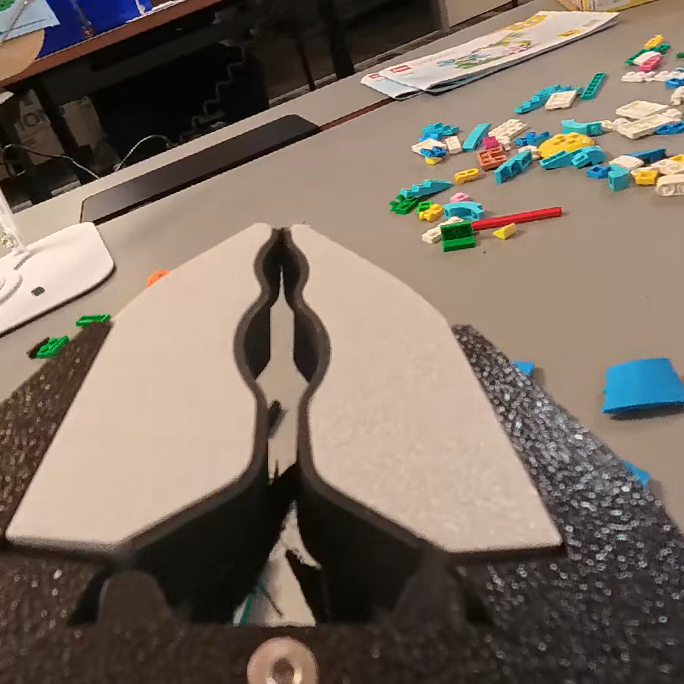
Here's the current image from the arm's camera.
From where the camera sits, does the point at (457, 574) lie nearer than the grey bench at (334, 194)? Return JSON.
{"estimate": true}
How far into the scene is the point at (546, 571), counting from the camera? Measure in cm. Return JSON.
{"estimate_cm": 6.8}
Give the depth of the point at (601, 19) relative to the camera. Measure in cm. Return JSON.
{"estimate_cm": 55.2}
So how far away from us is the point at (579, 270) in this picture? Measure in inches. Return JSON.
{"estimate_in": 10.5}
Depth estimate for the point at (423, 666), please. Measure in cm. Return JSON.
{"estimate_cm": 5.5}
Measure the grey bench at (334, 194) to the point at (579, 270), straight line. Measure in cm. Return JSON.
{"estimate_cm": 19.7}
